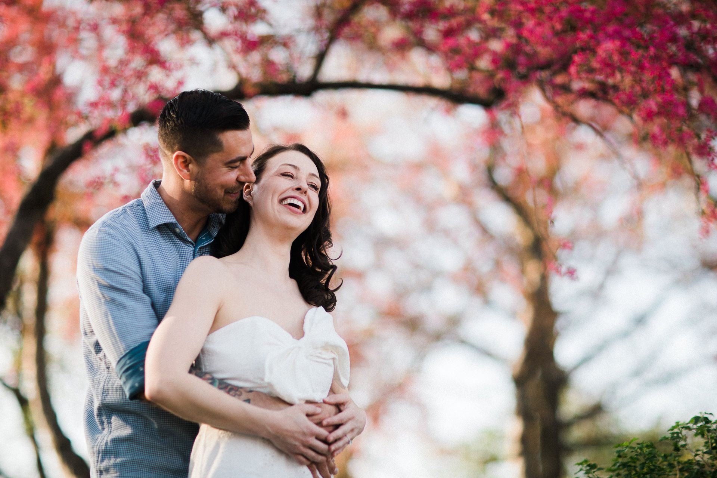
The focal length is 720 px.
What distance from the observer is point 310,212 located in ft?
9.31

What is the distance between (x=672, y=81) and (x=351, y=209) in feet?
27.2

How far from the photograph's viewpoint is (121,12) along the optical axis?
6.54 metres

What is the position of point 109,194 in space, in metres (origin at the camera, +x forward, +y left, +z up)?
(8.16, 2.83, 0.50)

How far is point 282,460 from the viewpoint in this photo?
2.36 m

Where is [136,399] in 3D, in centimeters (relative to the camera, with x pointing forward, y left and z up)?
(238, 74, -53)

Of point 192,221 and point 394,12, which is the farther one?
point 394,12

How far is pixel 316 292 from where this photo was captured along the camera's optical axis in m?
2.91

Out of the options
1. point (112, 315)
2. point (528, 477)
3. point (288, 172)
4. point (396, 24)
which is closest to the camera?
point (112, 315)

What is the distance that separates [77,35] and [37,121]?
1228mm

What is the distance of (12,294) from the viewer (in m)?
8.81

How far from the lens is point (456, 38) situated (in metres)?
6.39

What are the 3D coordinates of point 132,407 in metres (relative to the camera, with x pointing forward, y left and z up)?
(2.47, 0.78, -0.58)

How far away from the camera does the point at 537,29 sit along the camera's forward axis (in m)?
5.61

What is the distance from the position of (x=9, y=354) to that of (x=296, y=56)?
6199mm

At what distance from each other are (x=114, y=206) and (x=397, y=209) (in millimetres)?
6189

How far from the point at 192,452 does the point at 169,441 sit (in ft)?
0.37

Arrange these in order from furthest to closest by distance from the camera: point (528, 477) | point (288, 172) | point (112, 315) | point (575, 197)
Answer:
1. point (575, 197)
2. point (528, 477)
3. point (288, 172)
4. point (112, 315)

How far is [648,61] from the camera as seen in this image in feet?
16.2

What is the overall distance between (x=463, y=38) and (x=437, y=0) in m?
0.66

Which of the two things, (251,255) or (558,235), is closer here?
(251,255)

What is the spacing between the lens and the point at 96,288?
2.45 meters

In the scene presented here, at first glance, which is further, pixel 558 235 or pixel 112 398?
pixel 558 235
